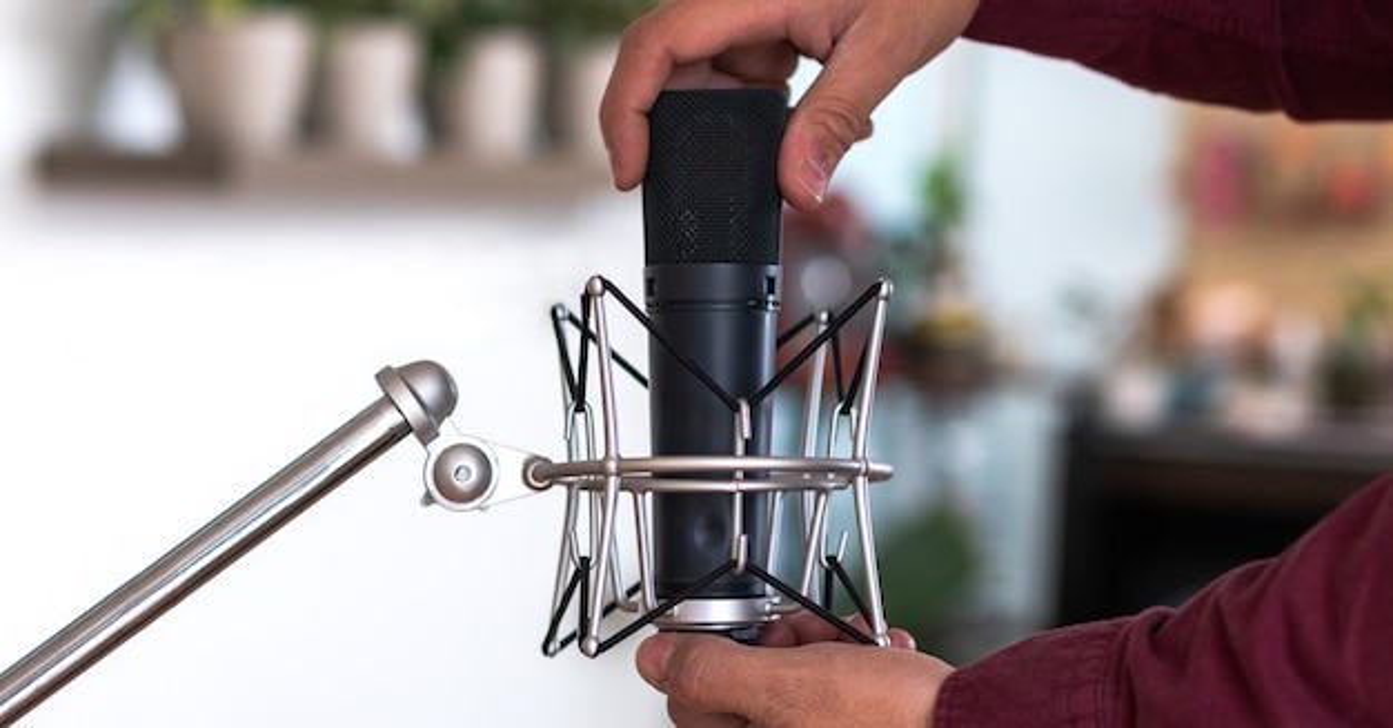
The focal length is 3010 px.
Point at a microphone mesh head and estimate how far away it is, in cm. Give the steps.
Pixel: (713, 176)
Edge pixels: (702, 261), (726, 90)
Apparent size = √((726 − 702)² + (261 − 90)²) = 173 px
True size ≈ 6.5 cm
Distance from the camera = focal length × true size / apparent size = 3010 × 6.5 / 173 = 113.1 cm
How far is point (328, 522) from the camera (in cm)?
226.9
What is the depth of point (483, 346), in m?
2.77
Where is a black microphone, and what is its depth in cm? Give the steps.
Pixel: (710, 335)
Edge pixels: (710, 628), (715, 90)
Apparent size = √((715 − 710)² + (628 − 90)²) = 538 px
True size ≈ 20.2 cm
Distance from the camera = focal length × true size / apparent size = 3010 × 20.2 / 538 = 113.0 cm
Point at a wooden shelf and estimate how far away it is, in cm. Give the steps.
Pixel: (321, 174)
Edge pixels: (36, 170), (610, 188)
Apparent size = √((610 − 36)² + (188 − 170)²) = 574 px
True size ≈ 48.6 cm
Distance from the camera = focal length × true size / apparent size = 3010 × 48.6 / 574 = 254.9 cm
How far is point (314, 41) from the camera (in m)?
2.56
